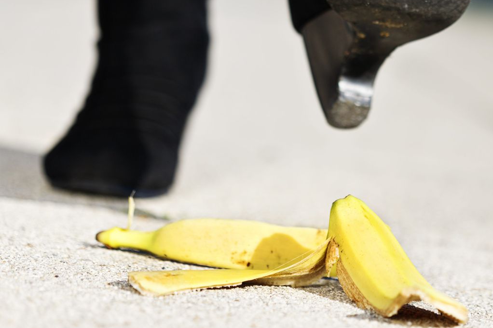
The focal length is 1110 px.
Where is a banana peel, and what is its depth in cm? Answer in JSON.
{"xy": [304, 266], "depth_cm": 65.1}
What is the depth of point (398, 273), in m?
0.609
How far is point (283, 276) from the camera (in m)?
0.659
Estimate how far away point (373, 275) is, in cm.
61.4
